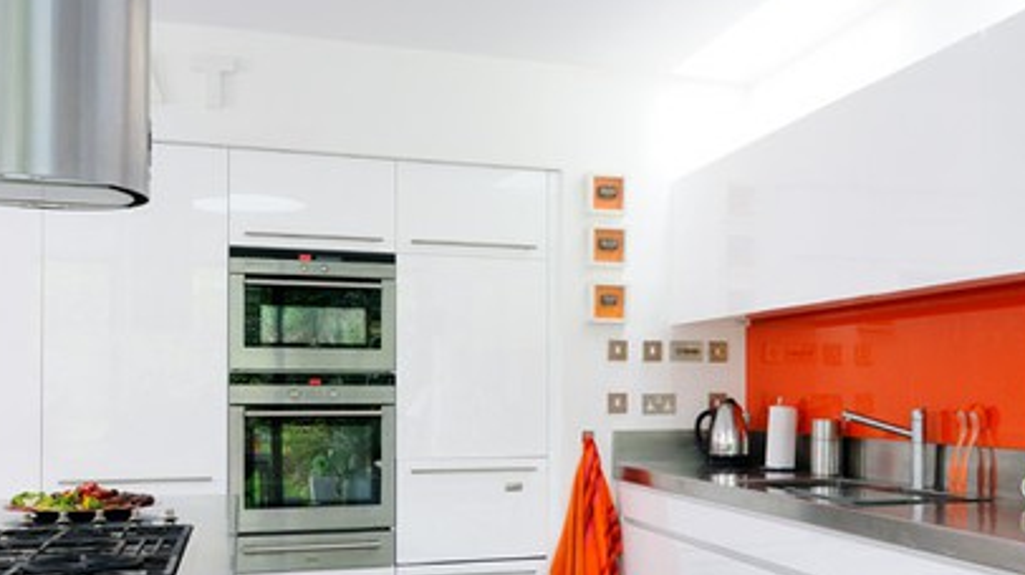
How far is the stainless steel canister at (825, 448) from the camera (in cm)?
385.0
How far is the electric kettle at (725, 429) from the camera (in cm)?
421.5
